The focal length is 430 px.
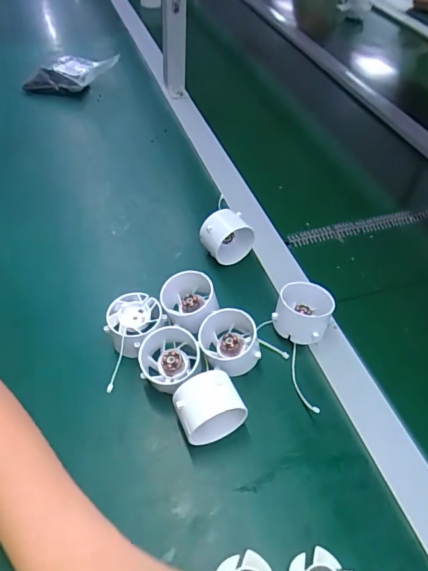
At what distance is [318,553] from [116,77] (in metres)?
0.699

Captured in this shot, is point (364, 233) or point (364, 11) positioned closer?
point (364, 233)

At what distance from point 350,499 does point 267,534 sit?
66 millimetres

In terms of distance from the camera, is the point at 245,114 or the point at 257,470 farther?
the point at 245,114

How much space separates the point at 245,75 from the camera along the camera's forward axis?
1174 mm

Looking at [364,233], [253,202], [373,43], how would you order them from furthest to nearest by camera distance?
[373,43]
[364,233]
[253,202]

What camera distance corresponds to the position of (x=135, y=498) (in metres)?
0.321

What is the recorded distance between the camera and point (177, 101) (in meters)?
0.727

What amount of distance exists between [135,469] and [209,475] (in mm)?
59

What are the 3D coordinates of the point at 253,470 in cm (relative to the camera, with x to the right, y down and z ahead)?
(3.1, 14.2, 32.8)

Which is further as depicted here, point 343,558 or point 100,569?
point 343,558

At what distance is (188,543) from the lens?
303 mm

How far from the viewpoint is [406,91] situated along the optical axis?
1.428m

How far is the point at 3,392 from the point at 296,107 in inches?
46.02

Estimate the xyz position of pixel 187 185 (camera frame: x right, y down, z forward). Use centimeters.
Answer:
(-3.5, -13.2, 56.3)

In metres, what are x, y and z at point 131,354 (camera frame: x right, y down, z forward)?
(-0.074, 0.062, 0.383)

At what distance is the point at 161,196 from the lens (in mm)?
558

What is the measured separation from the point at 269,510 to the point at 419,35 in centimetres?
136.9

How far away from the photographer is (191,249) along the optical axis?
1.597 ft

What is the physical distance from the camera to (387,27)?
1.185 metres

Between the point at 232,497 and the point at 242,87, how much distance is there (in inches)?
46.00

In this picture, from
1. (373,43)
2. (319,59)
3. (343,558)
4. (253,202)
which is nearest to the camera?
(343,558)

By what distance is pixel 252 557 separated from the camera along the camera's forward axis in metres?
0.278
